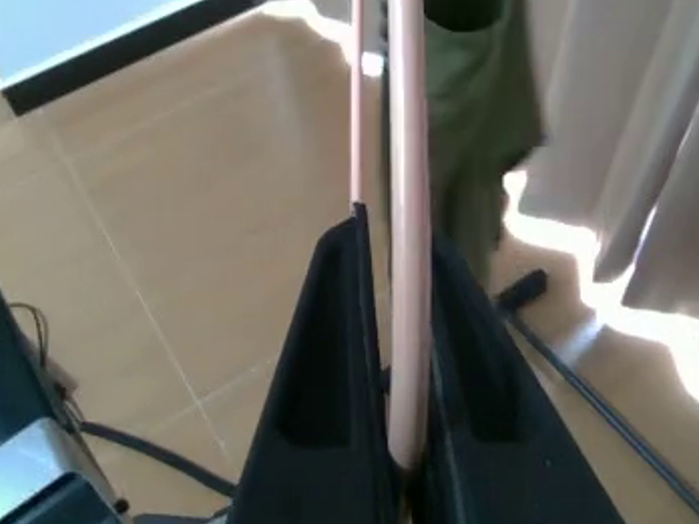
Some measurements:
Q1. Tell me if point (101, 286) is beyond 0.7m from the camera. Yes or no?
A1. yes

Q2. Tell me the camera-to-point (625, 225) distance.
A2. around 1.11m

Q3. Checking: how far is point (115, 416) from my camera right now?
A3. around 1.21m

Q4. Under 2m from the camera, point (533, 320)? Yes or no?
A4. yes

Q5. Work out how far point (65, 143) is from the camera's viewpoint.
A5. around 1.65m

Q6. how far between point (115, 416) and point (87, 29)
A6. around 1.10m

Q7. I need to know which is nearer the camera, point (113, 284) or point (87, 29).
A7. point (113, 284)

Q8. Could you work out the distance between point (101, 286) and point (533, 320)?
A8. around 0.89m

